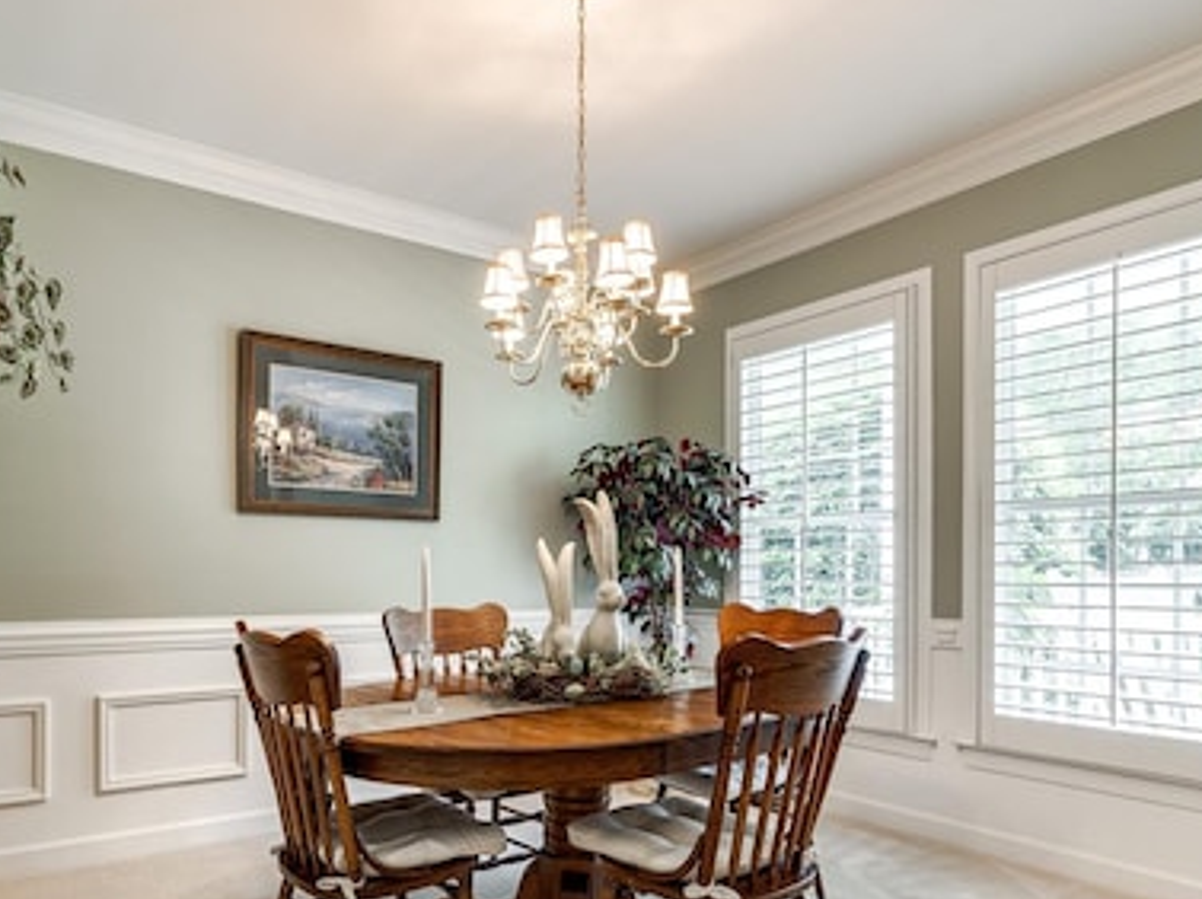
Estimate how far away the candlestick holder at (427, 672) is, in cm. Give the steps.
Edges: (426, 638), (425, 713)
Real size ≈ 20.3 cm
Apparent size = √((426 - 425)² + (713 - 638)²) = 75 px
Focal length ≈ 860 px
Distance = focal length · real size / apparent size = 860 · 20.3 / 75 = 232.8 cm
